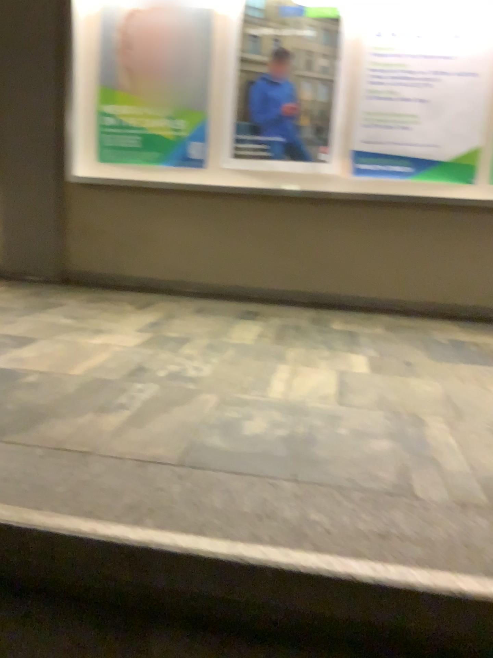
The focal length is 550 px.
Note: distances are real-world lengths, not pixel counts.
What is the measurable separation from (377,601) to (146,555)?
0.42 m

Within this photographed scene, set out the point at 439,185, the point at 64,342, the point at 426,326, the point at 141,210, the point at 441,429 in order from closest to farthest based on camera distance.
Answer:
1. the point at 441,429
2. the point at 64,342
3. the point at 426,326
4. the point at 439,185
5. the point at 141,210

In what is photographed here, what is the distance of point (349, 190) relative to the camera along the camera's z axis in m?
3.72

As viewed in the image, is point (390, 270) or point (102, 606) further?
point (390, 270)

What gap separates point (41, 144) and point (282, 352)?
2721 millimetres

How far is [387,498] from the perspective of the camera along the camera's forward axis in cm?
126

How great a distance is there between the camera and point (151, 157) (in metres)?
4.09

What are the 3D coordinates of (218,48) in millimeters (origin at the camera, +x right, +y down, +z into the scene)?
(-190, -1899, 3842)

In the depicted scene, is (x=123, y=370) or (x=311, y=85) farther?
(x=311, y=85)

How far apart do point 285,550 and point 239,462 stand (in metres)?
0.41

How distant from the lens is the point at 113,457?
1.36 m

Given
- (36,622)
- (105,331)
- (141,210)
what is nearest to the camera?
(36,622)

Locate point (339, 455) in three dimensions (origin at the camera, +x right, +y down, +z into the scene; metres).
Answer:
(0.25, 0.36, 1.50)

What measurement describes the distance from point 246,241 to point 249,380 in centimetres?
214

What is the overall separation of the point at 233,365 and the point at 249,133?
86.8 inches

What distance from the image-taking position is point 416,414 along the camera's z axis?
73.7 inches

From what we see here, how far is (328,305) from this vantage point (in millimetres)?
4004

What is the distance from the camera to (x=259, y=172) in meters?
3.86

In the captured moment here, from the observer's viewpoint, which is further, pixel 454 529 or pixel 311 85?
pixel 311 85

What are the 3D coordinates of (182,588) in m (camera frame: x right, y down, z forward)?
(-0.12, 0.50, 1.04)

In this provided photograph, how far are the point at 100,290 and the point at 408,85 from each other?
8.39 ft

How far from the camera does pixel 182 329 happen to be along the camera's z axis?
2912mm

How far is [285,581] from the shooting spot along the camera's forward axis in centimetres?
100
